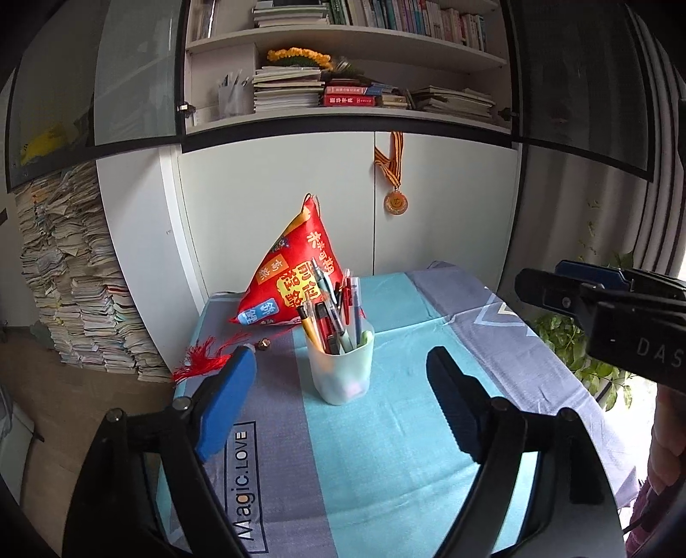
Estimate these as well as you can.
Q1. Estimate the true distance between the red tassel near (x=206, y=361) and the medal near (x=395, y=202). A rough figure will do.
A1. Roughly 594 mm in a straight line.

Q2. Estimate the true distance between the red triangular cushion near (x=296, y=275) and the translucent pen cup near (x=342, y=368). A rough figure will do.
A2. Roughly 156 mm in a straight line.

Q3. Estimate the true distance between point (x=480, y=408) and point (x=446, y=425). A rough figure will do.
A3. Roughly 238 mm in a straight line.

Q4. Estimate the true distance between point (x=481, y=278) and point (x=295, y=162). A rough figure will do.
A4. Roughly 766 mm in a straight line.

Q5. Estimate the true distance between point (x=398, y=453) and point (x=349, y=356). A rough figure will do.
A5. Roughly 124 mm in a straight line.

Q6. Compare the depth of the red triangular cushion near (x=296, y=275) and the translucent pen cup near (x=342, y=368). Which is farther?
A6. The farther one is the red triangular cushion.

Q7. More than 2000 mm between the camera and the medal near (x=395, y=202)? Answer yes or no.
A7. no

